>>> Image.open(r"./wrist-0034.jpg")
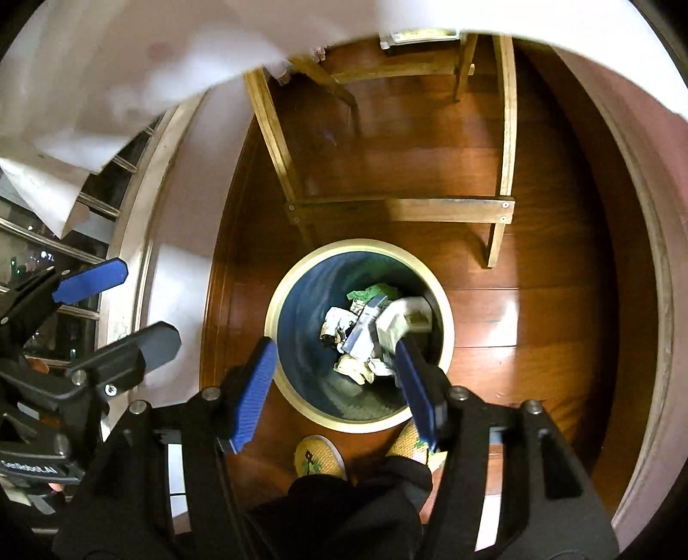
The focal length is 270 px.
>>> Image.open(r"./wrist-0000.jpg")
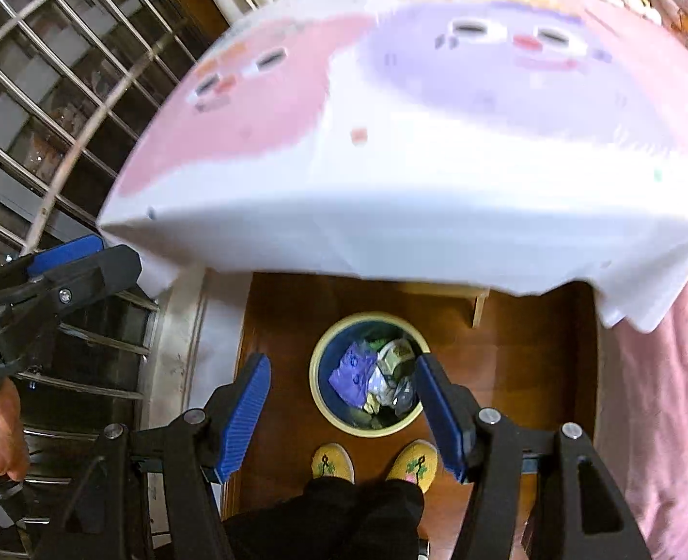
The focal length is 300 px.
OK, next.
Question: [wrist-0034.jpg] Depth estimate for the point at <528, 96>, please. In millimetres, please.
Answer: Roughly 516 millimeters.

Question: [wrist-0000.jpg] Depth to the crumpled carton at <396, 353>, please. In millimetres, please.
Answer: Roughly 637 millimeters.

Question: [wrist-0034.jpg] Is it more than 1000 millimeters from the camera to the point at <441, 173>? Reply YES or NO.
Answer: NO.

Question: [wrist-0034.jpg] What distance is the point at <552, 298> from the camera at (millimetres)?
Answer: Roughly 415 millimeters.

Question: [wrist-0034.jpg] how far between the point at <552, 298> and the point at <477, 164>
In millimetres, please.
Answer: Roughly 363 millimeters.

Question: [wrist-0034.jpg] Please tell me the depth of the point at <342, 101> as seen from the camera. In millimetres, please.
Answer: Roughly 747 millimeters.

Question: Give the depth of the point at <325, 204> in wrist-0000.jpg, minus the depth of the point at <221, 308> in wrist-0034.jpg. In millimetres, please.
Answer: -452 millimeters.

